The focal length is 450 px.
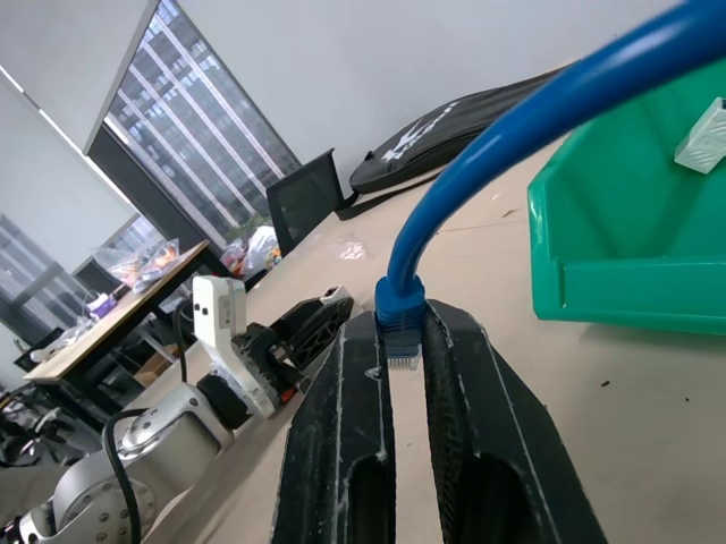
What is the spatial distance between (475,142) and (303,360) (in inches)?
11.40

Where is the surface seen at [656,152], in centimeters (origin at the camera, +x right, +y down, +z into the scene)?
(16.1, -6.4, 23.8)

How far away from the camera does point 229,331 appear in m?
0.304

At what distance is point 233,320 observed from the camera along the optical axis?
1.002ft

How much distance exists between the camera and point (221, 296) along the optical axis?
300mm

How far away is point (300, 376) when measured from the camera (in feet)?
1.063

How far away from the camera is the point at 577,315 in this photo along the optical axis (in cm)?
17.9

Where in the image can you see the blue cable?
(533, 147)

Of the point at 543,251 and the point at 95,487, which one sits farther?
the point at 95,487

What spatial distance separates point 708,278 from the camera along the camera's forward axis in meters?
0.140

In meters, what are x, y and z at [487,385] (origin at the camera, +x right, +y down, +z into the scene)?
(0.020, 0.017, 0.067)

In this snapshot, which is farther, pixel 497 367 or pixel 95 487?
pixel 95 487

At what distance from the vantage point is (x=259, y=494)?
27.3 cm

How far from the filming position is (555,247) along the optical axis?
191 millimetres

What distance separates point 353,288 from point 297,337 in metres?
0.116

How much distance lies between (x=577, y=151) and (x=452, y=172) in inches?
6.93

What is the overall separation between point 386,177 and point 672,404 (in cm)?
52.5

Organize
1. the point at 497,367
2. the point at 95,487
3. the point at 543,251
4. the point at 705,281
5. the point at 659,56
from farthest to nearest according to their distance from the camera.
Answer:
the point at 95,487, the point at 543,251, the point at 705,281, the point at 497,367, the point at 659,56
